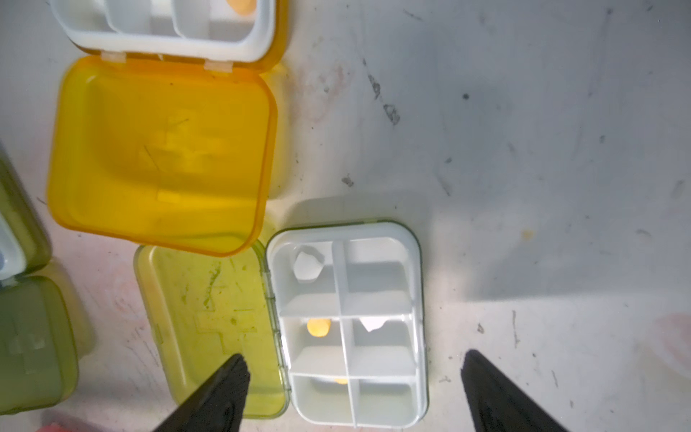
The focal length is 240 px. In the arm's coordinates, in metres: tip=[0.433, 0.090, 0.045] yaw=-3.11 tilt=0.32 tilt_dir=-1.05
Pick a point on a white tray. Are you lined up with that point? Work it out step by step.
White tray: pixel (368, 282)
Where the gripper would land: (358, 316)
Offset right in the image: about 0.005 m
Offset up in the image: about 0.018 m
Image right, in the arm's axes = (cos(yaw), sin(yaw)) = (cos(-3.11), sin(-3.11)) = (-1.000, -0.032)
Image up, in the arm's axes = (-sin(yaw), cos(yaw)) = (0.032, -1.000)
Move = offset right * image right + offset up * image up = 0.005 * (-1.000, -0.032) + 0.018 * (0.032, -1.000) = (-0.004, -0.018) m
Goal = tip + move = (0.433, 0.090) + (-0.004, -0.018) = (0.429, 0.072) m
Length of the move = sqrt((-0.004)^2 + (-0.018)^2) = 0.018 m
Lined up (within 0.02 m)? 0.018 < 0.02, so yes
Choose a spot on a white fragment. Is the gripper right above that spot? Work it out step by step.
White fragment: pixel (308, 266)
Where the gripper would land: (358, 316)
Offset right in the image: about -0.026 m
Offset up in the image: about 0.024 m
Image right, in the arm's axes = (cos(yaw), sin(yaw)) = (cos(-3.11), sin(-3.11)) = (-1.000, -0.032)
Image up, in the arm's axes = (-sin(yaw), cos(yaw)) = (0.032, -1.000)
Move = offset right * image right + offset up * image up = -0.026 * (-1.000, -0.032) + 0.024 * (0.032, -1.000) = (0.027, -0.023) m
Goal = tip + move = (0.433, 0.090) + (0.027, -0.023) = (0.460, 0.067) m
Length of the move = sqrt(0.027^2 + (-0.023)^2) = 0.035 m
Lined up (within 0.02 m)? 0.035 >= 0.02, so no
